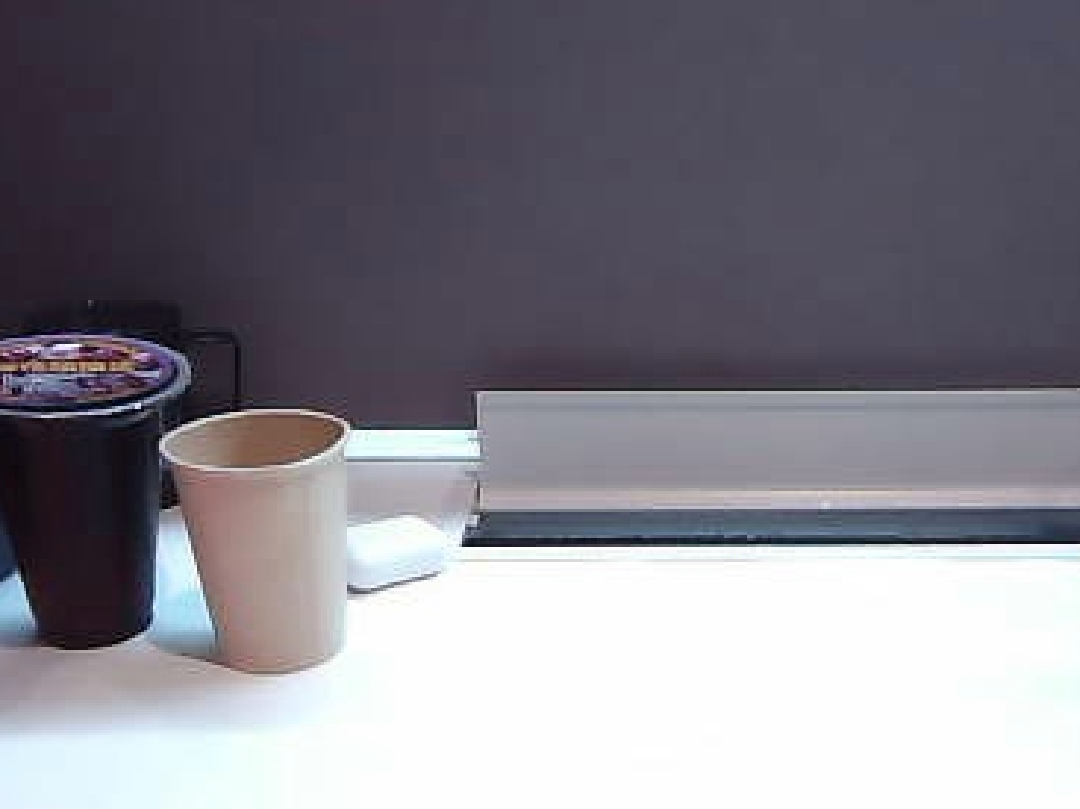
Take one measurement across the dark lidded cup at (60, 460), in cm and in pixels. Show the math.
Actual span ≈ 13.3 cm
Edges: (60, 333), (60, 648)
Span in pixels = 648 - 333 = 315 px
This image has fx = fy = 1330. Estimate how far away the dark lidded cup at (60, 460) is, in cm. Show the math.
Depth = focal length × actual span / span in pixels = 1330 × 13.3 / 315 = 56.2 cm
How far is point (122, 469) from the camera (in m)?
0.53
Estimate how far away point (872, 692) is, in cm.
53.7
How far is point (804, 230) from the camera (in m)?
0.73
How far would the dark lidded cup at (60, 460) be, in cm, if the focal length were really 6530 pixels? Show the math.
Depth = focal length × actual span / span in pixels = 6530 × 13.3 / 315 = 275.7 cm
